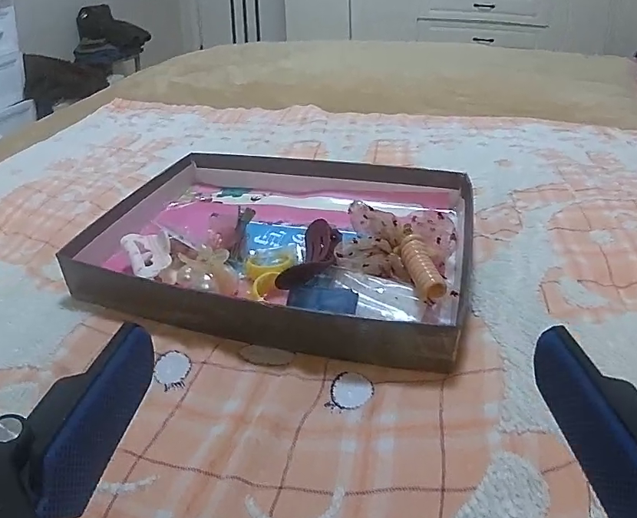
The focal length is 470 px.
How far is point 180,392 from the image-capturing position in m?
0.266

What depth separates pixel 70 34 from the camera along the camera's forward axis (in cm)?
210.6

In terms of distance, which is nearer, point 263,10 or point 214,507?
point 214,507

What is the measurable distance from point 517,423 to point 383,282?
0.134 m

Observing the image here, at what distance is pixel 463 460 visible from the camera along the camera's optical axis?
21.6 cm

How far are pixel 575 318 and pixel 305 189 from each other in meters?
0.298

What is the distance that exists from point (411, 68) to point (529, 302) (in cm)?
96.6

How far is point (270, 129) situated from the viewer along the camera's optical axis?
0.678 meters

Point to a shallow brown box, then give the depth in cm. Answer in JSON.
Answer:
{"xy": [272, 325], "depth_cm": 29.2}

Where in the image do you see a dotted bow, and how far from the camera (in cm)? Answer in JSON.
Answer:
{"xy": [387, 245], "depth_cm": 35.3}

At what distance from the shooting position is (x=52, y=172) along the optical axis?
22.64 inches

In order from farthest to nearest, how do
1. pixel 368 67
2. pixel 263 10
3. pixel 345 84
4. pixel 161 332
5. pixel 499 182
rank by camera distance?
pixel 263 10 > pixel 368 67 > pixel 345 84 > pixel 499 182 > pixel 161 332

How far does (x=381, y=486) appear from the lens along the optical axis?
0.206 meters

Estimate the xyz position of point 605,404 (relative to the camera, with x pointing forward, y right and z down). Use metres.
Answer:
(0.073, 0.053, 0.029)

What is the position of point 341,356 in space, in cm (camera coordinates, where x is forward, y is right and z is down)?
(29.0, 1.4, 6.1)

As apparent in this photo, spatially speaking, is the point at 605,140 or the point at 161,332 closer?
the point at 161,332

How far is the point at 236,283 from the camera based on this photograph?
0.343 meters

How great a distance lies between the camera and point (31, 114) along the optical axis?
4.990 feet

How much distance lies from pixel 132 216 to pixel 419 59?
1125 millimetres
